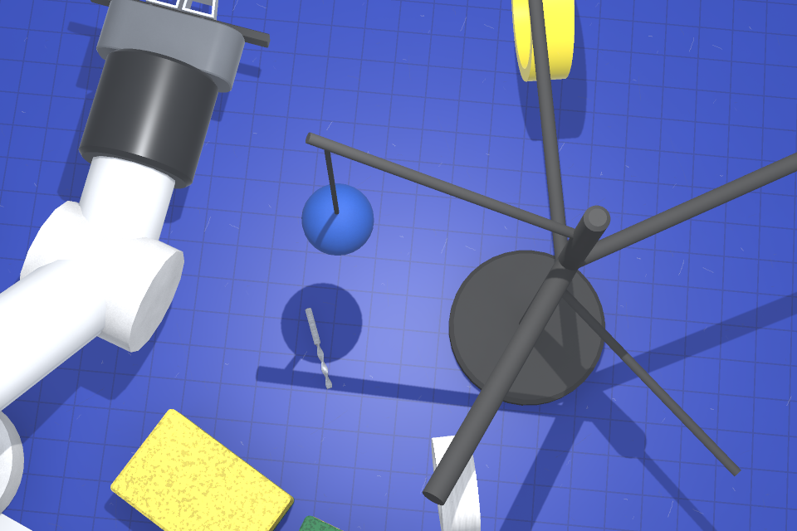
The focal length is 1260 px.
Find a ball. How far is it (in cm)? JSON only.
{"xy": [339, 226], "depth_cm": 67.6}
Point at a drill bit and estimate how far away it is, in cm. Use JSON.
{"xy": [317, 344], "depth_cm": 87.2}
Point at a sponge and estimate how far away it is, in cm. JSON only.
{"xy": [198, 483], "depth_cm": 81.7}
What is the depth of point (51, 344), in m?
0.722
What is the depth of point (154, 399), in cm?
86.7
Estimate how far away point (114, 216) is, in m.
0.771
